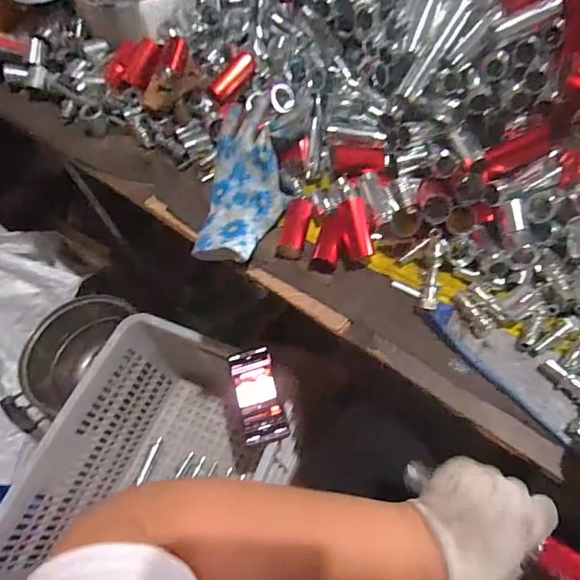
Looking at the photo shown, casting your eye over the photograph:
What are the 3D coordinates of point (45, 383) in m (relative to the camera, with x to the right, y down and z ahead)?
(-0.565, 0.223, 1.047)

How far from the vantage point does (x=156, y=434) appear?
1003mm

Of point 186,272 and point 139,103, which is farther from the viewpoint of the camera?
point 186,272

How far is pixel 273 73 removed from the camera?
601mm

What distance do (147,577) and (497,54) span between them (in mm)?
544

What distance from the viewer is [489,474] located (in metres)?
0.322

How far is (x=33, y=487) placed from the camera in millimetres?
729

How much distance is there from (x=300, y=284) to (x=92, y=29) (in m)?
0.505

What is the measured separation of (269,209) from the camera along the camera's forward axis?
511 mm

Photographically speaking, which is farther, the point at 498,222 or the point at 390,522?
the point at 498,222

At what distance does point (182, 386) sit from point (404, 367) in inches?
28.04

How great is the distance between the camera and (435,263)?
47.2cm

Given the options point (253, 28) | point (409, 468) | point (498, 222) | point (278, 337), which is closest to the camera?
point (409, 468)

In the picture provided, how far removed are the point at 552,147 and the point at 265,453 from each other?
0.564 metres

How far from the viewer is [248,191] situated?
0.521 m

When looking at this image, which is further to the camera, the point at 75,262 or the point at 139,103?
the point at 75,262

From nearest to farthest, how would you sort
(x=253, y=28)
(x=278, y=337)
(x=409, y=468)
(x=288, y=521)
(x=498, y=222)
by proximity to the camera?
(x=288, y=521) < (x=409, y=468) < (x=498, y=222) < (x=253, y=28) < (x=278, y=337)

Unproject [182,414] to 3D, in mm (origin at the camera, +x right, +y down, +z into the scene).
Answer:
(-240, 284, 986)

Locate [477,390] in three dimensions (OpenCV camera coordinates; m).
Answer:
(0.182, 0.098, 0.402)

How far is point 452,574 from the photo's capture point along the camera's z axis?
28.0 centimetres

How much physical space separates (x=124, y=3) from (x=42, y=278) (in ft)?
2.033

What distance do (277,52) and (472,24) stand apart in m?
0.238

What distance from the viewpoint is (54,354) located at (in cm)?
105.4
